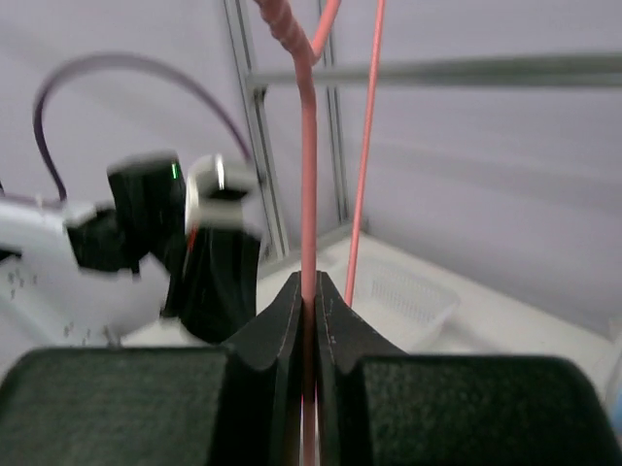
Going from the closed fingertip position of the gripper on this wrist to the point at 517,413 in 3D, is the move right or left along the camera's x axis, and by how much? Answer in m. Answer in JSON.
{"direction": "right", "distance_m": 0.018}

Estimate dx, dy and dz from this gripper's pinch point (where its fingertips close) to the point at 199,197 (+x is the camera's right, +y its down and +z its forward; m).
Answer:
(-0.096, -0.053, 0.180)

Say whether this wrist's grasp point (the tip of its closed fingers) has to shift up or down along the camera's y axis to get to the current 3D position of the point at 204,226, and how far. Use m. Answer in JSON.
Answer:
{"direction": "up", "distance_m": 0.027}

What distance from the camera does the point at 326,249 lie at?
1102mm

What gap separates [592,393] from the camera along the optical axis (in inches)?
1.25

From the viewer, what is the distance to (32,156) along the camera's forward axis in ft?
2.27

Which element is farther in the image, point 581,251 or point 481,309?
point 481,309

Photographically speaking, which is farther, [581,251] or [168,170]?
[581,251]

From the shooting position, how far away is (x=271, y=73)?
740 mm

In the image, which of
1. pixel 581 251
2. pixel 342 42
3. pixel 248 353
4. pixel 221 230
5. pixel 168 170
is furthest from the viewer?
pixel 342 42

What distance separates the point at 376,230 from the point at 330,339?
108.3cm

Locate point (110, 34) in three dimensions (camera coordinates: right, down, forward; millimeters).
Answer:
(-374, -378, 696)

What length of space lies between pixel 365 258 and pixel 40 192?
2.182 ft

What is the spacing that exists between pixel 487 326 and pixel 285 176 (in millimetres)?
625

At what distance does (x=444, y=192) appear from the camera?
90.0 centimetres

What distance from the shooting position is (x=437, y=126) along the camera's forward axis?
33.44 inches

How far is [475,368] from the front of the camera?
3.3 cm

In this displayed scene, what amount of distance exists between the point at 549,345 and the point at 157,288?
0.85 meters

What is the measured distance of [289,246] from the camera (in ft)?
3.38

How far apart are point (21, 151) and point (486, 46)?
0.87 metres

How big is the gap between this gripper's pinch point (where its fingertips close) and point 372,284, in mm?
712

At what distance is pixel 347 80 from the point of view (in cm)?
58.4

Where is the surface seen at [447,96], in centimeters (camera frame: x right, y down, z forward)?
(28.8, -30.1, 80.3)

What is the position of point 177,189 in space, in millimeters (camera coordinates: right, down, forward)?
(-133, -48, 374)

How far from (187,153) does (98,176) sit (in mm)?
186

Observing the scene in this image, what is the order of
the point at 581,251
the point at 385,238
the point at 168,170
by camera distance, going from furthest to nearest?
the point at 385,238 > the point at 581,251 > the point at 168,170
